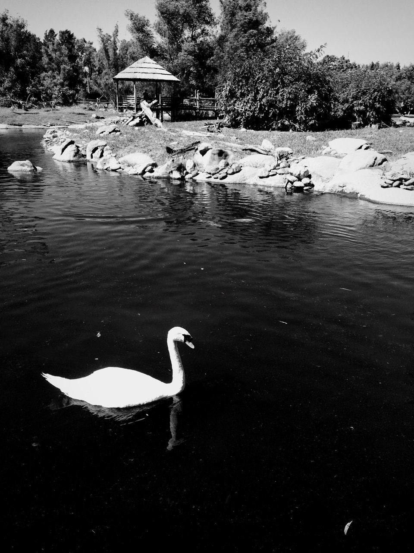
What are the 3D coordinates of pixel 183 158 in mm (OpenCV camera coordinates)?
(-1291, -6339, 20750)

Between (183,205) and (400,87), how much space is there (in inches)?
1368

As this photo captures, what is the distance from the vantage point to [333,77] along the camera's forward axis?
28.8 meters

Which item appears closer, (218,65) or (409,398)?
(409,398)

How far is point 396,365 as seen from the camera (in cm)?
576

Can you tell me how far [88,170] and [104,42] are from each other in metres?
55.4

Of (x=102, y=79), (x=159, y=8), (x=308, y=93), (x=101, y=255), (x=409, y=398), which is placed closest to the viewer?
(x=409, y=398)

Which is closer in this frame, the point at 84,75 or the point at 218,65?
the point at 218,65

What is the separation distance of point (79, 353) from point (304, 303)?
425cm

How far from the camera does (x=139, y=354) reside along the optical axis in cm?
598

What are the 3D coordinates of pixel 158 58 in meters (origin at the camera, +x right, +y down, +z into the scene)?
(-6.42, -28.83, 50.88)

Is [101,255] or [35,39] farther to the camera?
[35,39]

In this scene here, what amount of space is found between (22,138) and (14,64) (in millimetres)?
38494

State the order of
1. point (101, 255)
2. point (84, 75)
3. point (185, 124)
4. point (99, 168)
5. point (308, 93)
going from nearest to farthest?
point (101, 255) < point (99, 168) < point (308, 93) < point (185, 124) < point (84, 75)

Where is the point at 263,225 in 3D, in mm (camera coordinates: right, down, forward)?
(1888, -1701, 12805)

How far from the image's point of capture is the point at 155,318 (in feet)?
22.8

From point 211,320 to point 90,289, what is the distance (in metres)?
2.77

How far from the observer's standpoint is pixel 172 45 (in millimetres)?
50156

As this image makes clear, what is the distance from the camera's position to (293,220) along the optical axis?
13.3 m

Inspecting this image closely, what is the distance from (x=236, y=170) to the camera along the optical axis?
1934cm

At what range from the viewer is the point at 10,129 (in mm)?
45312

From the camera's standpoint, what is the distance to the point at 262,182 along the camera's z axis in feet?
61.3

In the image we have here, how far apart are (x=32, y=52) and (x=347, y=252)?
75.6 meters
